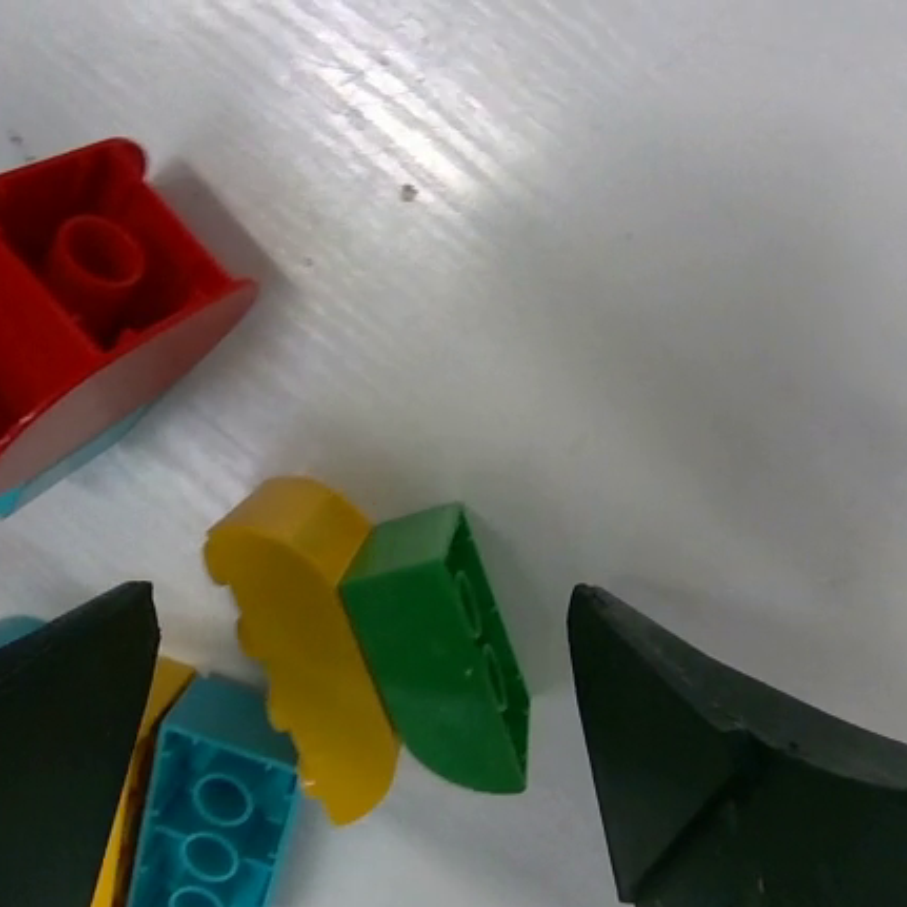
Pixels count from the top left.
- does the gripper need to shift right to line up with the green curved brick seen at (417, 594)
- Yes.
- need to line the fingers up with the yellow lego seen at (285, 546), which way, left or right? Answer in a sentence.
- Horizontally, the yellow lego seen at (285, 546) is offset from the gripper to the left.
